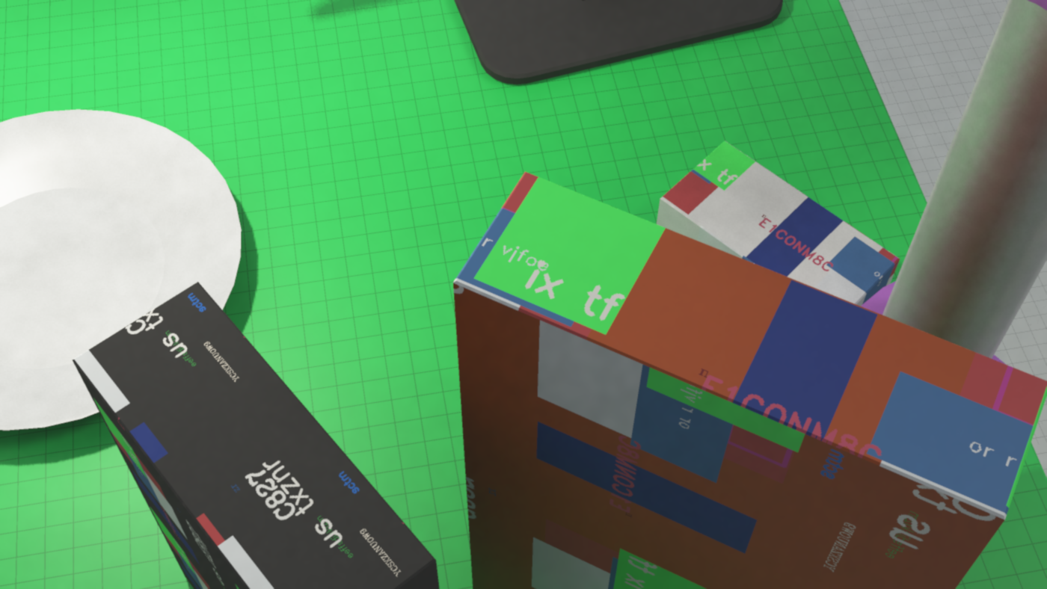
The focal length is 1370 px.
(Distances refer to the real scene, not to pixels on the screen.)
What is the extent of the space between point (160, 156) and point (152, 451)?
388mm

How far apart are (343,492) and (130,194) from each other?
42.0 centimetres

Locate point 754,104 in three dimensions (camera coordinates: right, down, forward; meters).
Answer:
(0.154, -0.127, 0.916)

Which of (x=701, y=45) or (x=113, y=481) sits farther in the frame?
(x=701, y=45)

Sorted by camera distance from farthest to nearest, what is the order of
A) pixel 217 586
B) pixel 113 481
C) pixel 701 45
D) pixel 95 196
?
pixel 701 45 > pixel 95 196 > pixel 113 481 > pixel 217 586

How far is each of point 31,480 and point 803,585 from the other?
1.460 feet

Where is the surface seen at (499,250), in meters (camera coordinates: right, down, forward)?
(-0.009, -0.015, 0.482)

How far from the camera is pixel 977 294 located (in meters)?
0.567

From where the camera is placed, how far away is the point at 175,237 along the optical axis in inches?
33.20

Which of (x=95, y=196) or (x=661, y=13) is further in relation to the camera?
(x=661, y=13)

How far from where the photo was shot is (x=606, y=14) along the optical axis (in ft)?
3.106

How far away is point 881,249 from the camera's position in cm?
77.0

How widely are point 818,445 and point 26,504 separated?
484 mm

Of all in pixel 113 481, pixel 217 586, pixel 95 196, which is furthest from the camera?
pixel 95 196

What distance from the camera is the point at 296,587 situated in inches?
19.23

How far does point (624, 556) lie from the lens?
587 mm

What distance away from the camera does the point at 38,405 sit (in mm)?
768

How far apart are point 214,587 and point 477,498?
122 mm

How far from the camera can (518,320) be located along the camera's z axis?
474mm

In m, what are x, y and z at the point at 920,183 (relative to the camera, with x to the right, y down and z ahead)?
(0.579, -0.162, 2.003)

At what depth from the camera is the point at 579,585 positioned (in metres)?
0.637

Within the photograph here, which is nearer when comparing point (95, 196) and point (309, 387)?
point (309, 387)

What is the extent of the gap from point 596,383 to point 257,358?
0.469 feet
